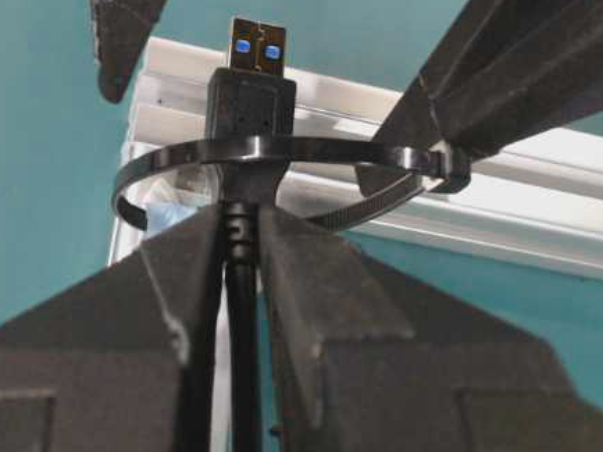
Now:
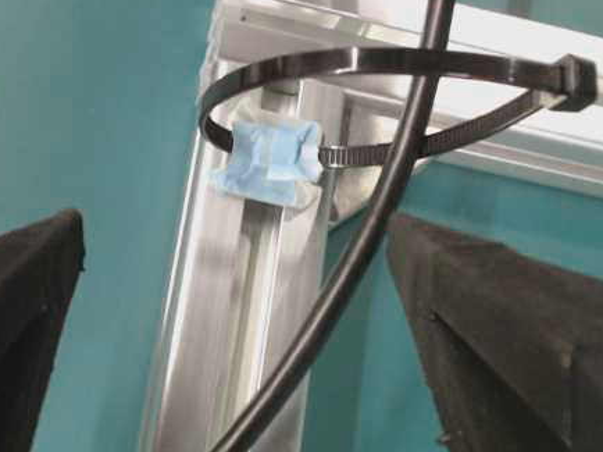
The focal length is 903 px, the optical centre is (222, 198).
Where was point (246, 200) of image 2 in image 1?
hidden
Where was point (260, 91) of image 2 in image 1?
[173, 172]
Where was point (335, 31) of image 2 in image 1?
hidden
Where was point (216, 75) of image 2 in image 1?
[132, 156]
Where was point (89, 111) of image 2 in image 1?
[14, 190]
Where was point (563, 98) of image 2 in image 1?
[440, 180]
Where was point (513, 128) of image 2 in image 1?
[414, 201]
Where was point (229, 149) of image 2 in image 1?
[144, 228]
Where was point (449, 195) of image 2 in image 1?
hidden
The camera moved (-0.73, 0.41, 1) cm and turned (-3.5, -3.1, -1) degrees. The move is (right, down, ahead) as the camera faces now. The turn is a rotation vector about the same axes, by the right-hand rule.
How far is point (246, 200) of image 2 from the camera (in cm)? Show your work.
In image 1: hidden, so can't triangulate
Depth by eye ≈ 18.3 cm
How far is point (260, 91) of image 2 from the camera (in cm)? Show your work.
In image 1: (173, 172)
Lens distortion: small
Without the rotation = (173, 172) rotated by (3.5, 3.1, 1) degrees = (223, 116)
Parallax in x = 223 − 260 = -37 px
Pixels from centre = 223 − 222 = 1 px
Depth = (focal length × move right − pixels from centre × move ahead) ÷ parallax = (903 × (-0.73) − 1 × 1) ÷ (-37) = (-659.19 − 1) ÷ (-37) = -660.19 ÷ (-37) = 17.8 cm
